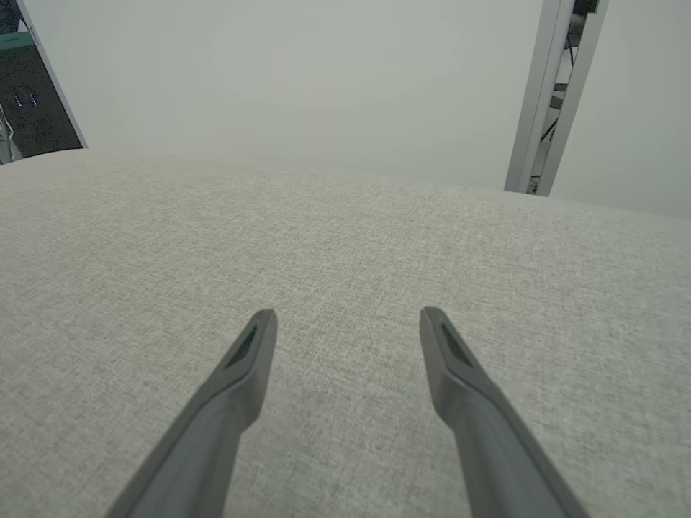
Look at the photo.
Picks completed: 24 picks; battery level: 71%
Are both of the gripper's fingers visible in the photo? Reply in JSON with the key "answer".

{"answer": "yes"}

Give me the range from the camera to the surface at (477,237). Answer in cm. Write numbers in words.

twenty centimetres

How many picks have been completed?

24 picks

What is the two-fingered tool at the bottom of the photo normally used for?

Grasping and holding objects

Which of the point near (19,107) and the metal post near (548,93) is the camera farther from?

the point near (19,107)

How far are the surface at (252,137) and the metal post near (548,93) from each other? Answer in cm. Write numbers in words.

forty-eight centimetres

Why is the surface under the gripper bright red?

The surface isn't bright red; it is a pale grey or beige.

